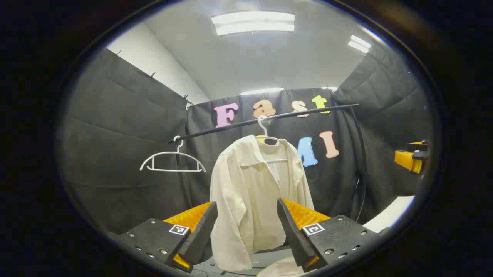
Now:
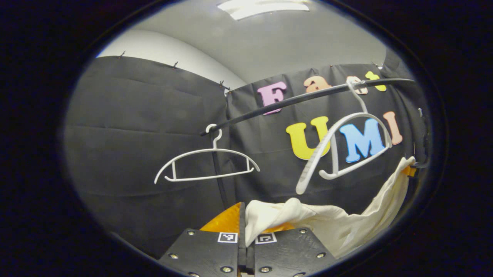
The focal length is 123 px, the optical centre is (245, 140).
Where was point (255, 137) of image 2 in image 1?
[207, 148]
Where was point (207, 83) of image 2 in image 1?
[173, 96]
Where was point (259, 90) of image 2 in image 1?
[215, 108]
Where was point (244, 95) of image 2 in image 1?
[203, 111]
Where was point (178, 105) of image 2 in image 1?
[150, 114]
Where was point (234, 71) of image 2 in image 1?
[200, 85]
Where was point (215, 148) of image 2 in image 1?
[178, 152]
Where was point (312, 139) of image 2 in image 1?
hidden
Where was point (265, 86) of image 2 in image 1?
[221, 106]
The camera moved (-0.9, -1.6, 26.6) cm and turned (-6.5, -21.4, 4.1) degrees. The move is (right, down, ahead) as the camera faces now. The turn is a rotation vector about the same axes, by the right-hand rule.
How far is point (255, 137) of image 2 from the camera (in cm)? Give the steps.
Same point in image 1: (207, 148)
Lens distortion: small
Corrected for the turn = (207, 148) rotated by (6.5, 21.4, -4.1) degrees = (254, 135)
Parallax in y = 135 − 137 = -2 px, too small to triangulate
Depth by eye ≈ 111.2 cm
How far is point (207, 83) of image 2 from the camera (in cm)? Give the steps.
Same point in image 1: (173, 96)
Lens distortion: too large to triangulate
Depth by eye ≈ 123.8 cm
